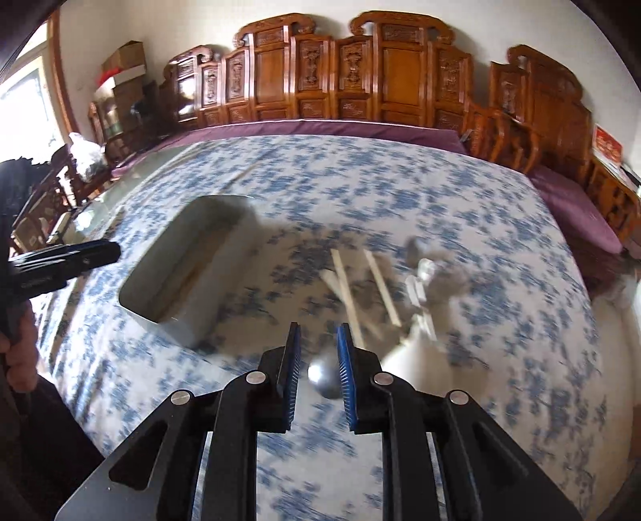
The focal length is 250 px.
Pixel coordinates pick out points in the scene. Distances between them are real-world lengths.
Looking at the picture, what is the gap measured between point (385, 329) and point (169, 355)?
23.7 centimetres

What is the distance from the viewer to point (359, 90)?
3.185 ft

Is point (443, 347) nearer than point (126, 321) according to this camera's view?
Yes

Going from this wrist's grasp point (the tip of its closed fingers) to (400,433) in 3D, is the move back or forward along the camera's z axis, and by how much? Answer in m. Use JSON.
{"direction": "back", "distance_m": 0.075}

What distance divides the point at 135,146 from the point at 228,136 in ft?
2.949

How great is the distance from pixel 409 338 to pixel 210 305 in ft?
0.679

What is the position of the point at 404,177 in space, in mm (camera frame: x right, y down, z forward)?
(164, -178, 430)

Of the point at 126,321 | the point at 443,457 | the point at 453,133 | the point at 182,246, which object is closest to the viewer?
the point at 443,457

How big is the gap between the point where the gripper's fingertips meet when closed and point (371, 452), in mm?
126

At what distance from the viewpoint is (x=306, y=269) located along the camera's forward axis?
29.6 centimetres

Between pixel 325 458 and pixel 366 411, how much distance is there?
14.5cm

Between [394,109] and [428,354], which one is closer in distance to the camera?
[428,354]

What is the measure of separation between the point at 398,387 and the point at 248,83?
1.586 meters

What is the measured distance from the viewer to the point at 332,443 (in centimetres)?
17.0

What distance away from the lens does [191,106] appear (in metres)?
1.275

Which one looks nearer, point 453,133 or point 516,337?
point 516,337

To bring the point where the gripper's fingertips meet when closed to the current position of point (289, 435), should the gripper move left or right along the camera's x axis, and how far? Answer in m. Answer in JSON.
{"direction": "left", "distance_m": 0.027}

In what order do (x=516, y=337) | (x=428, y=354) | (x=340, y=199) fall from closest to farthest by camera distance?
(x=428, y=354), (x=516, y=337), (x=340, y=199)

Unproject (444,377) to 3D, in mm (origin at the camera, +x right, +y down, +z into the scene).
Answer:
(108, 92, 179)

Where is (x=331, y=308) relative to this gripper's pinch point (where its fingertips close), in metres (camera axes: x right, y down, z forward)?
(0.011, 0.004, 0.129)

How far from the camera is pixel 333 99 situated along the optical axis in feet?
3.409

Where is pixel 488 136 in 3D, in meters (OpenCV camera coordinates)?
(0.570, -0.451, 0.593)

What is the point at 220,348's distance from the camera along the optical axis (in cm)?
23.4

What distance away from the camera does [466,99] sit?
2.640 ft

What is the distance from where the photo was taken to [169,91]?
122.3 centimetres

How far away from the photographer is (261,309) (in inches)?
10.39

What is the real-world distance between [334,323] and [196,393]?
16.0cm
